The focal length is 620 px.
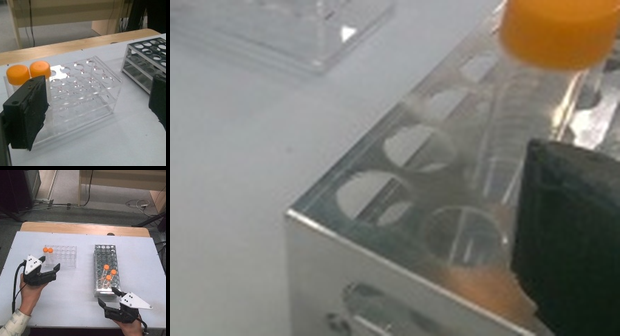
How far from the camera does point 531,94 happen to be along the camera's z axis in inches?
5.38

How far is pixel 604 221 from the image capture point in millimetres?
89

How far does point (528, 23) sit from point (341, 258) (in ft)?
0.22

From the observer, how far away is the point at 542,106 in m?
0.14

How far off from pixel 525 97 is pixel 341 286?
0.210 feet

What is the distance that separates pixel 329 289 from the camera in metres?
0.16

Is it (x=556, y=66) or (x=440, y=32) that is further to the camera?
(x=440, y=32)

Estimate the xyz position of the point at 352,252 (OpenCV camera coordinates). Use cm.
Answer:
(-1.1, 2.0, 14.9)

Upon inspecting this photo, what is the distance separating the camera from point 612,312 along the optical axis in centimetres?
8.8

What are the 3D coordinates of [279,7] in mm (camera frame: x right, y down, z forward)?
(-61, -84, 319)

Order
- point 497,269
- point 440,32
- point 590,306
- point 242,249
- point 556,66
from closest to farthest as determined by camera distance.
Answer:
1. point 590,306
2. point 556,66
3. point 497,269
4. point 242,249
5. point 440,32

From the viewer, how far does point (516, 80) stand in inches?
5.31

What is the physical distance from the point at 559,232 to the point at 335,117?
0.703ft

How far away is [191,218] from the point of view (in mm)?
244

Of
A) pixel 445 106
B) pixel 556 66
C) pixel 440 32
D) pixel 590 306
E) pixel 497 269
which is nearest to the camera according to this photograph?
pixel 590 306

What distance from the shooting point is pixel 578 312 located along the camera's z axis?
9.4 centimetres

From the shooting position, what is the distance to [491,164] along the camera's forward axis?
0.17m

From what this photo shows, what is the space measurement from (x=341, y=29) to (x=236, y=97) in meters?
0.07

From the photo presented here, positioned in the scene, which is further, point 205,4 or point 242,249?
point 205,4

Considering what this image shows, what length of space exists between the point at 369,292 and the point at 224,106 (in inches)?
7.03

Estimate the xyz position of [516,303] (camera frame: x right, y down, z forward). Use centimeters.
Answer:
(2.5, 2.9, 14.0)

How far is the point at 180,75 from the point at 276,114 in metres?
0.06

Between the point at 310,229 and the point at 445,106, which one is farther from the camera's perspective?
the point at 445,106
